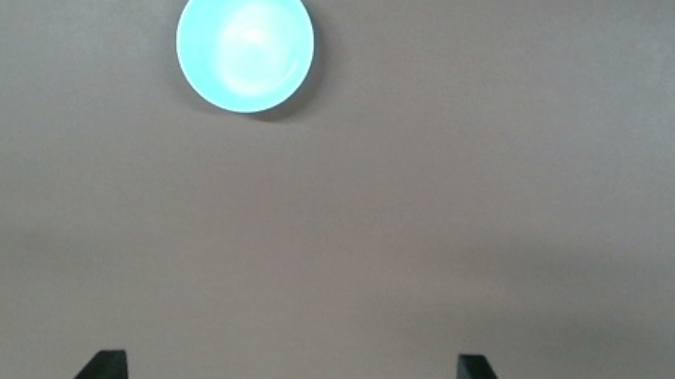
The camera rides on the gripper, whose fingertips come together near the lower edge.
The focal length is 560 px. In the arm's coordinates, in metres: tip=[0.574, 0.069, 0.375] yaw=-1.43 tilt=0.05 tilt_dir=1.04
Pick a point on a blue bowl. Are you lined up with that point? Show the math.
Blue bowl: pixel (243, 42)
Going straight down, the gripper lands at: (335, 192)
Error right in the picture ≈ -0.082 m
Error up in the picture ≈ 0.141 m
Picture right, in the arm's axes = (cos(yaw), sin(yaw)) = (cos(-1.43), sin(-1.43)) = (0.140, -0.990)
Picture up, in the arm's axes = (-sin(yaw), cos(yaw)) = (0.990, 0.140)
Move = error right · picture right + error up · picture up = -0.082 · (0.140, -0.990) + 0.141 · (0.990, 0.140) = (0.128, 0.101) m
Goal = tip + move = (0.574, 0.069) + (0.128, 0.101) = (0.702, 0.170) m
Length of the move = √(0.128² + 0.101²) = 0.163 m
Lined up (within 0.02 m)? 0.163 ≥ 0.02, so no
